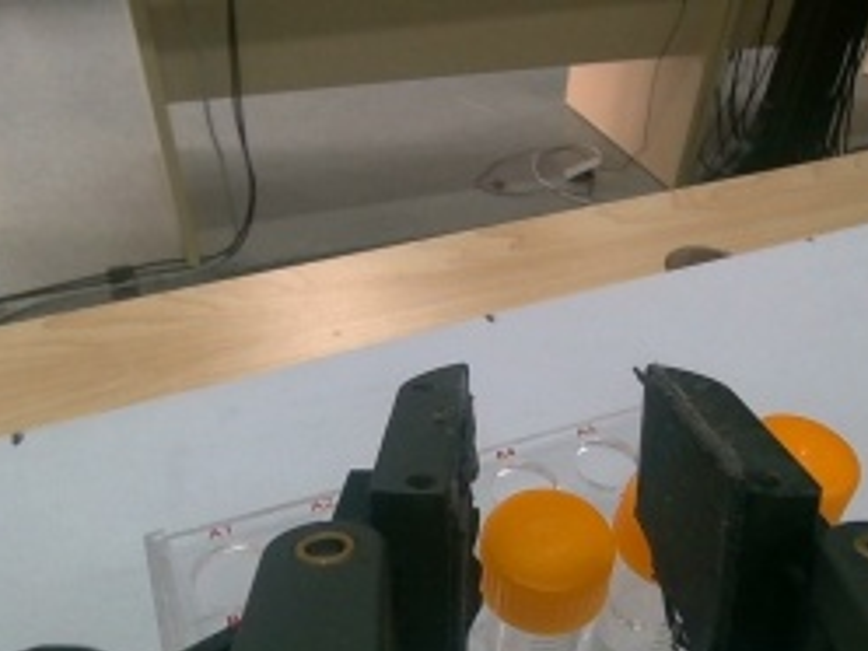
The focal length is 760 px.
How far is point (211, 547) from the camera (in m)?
0.248
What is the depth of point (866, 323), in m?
0.367
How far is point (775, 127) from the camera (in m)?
1.385
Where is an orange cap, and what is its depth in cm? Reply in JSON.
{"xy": [544, 537], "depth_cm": 10.1}
